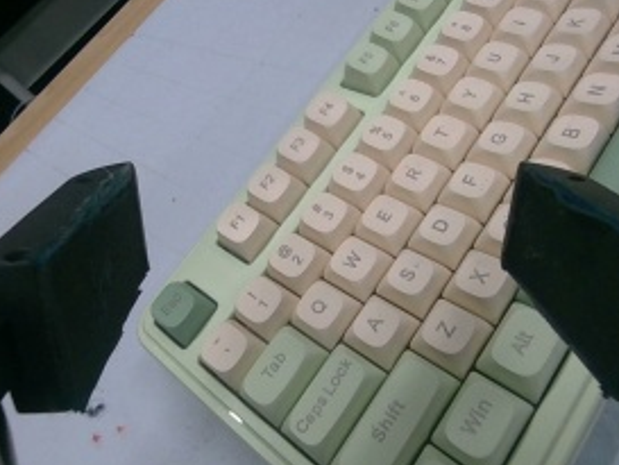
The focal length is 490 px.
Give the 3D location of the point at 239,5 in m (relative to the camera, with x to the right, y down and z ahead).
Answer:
(-0.049, -0.158, 0.339)

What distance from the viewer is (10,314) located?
0.226 feet

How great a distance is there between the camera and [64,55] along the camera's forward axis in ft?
4.911

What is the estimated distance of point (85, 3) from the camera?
148.7 centimetres

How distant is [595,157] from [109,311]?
14.7cm

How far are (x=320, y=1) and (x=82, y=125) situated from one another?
0.598 feet

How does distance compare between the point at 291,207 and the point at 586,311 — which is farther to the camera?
the point at 291,207

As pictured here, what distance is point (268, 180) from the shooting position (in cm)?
18.6

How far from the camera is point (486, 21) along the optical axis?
19.2 cm

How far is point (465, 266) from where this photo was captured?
0.487 ft

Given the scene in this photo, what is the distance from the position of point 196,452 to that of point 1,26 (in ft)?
5.202

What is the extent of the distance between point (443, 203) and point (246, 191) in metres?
0.074

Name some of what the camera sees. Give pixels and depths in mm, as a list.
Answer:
- keyboard (454, 112): 179 mm

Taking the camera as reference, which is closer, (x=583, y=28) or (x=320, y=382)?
(x=320, y=382)

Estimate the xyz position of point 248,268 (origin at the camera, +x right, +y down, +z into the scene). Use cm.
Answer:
(-2.3, 1.3, 18.1)

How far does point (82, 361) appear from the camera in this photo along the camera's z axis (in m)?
0.077

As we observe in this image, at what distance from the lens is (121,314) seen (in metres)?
0.091
